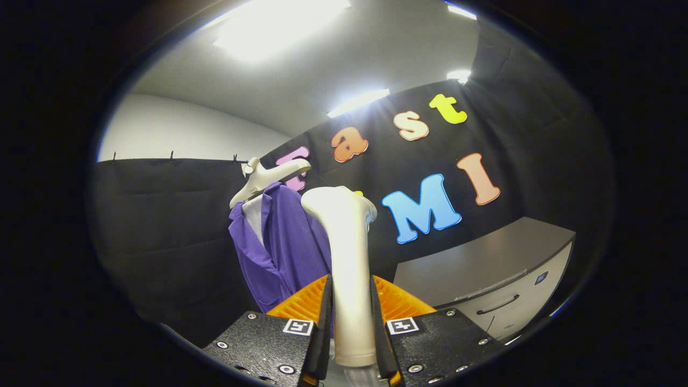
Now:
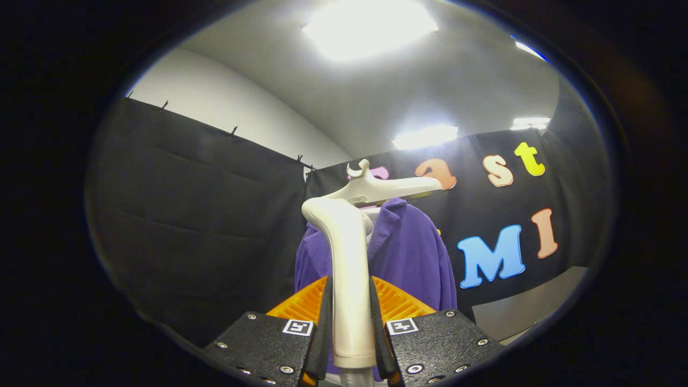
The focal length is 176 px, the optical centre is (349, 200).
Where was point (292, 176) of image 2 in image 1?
[232, 175]
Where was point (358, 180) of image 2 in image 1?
[253, 175]
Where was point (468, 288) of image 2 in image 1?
[405, 243]
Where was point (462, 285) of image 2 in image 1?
[399, 240]
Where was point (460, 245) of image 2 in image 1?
[384, 202]
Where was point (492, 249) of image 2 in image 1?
[417, 201]
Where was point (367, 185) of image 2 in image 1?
[258, 177]
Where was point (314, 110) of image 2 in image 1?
[241, 106]
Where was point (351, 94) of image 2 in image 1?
[271, 82]
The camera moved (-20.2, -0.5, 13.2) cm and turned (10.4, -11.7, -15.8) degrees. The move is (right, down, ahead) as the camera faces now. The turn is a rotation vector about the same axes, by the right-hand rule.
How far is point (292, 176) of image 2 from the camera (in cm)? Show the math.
In image 1: (232, 175)
Lens distortion: too large to triangulate
Estimated depth ≈ 124.6 cm
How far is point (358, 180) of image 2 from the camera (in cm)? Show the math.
In image 1: (253, 175)
Lens distortion: too large to triangulate
Estimated depth ≈ 43.7 cm
